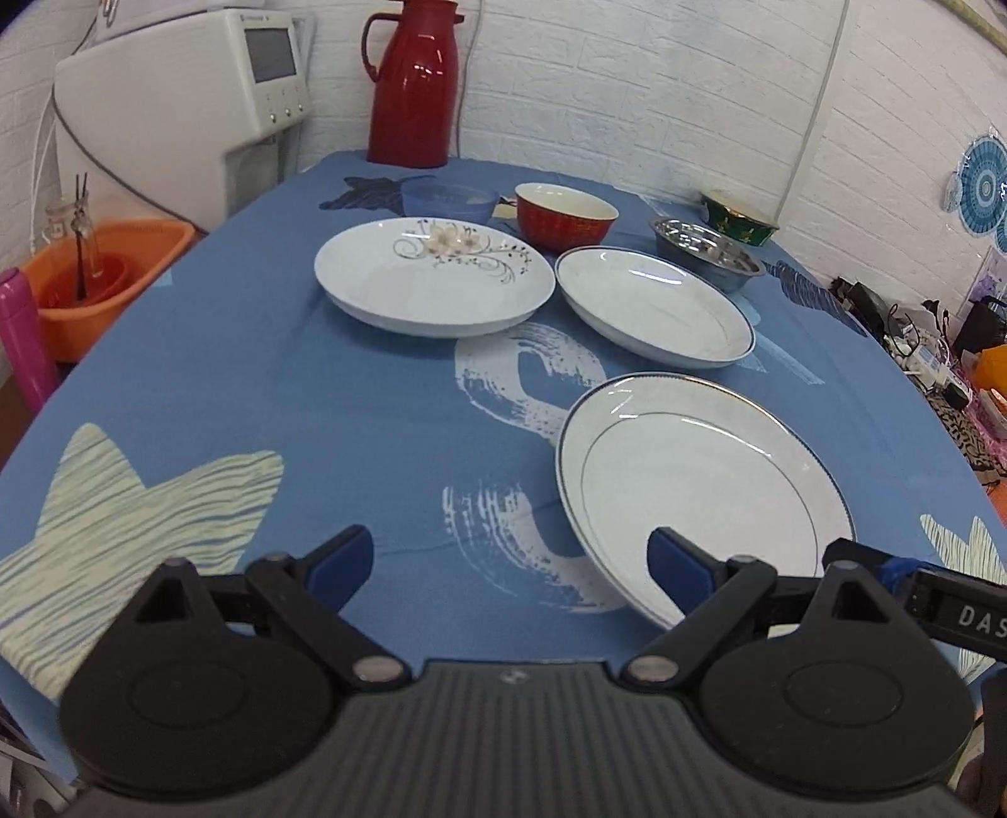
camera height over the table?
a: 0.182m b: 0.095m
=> a
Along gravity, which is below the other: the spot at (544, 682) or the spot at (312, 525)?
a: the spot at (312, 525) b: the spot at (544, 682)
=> a
